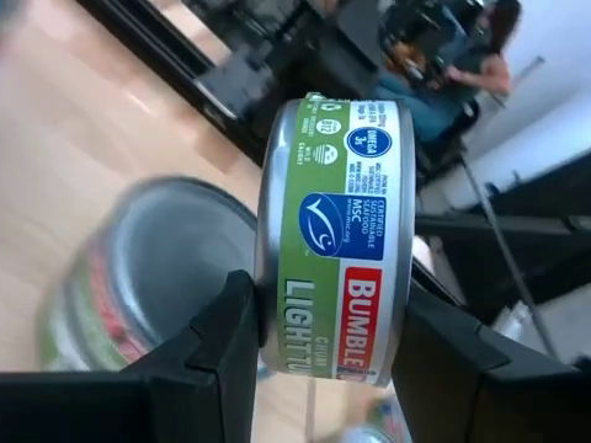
**Question:** In this picture, how far from the camera is the point at (x=582, y=129)?
1: 329.3 cm
2: 718.8 cm
3: 486.5 cm
4: 222.9 cm
**Answer:** 1

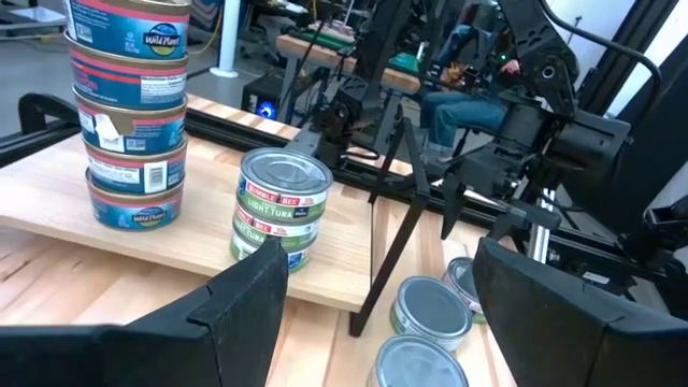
**Question:** In this picture, how far from the camera is the point at (x=55, y=212)?
1: 32.7 cm
2: 21.5 cm
**Answer:** 1

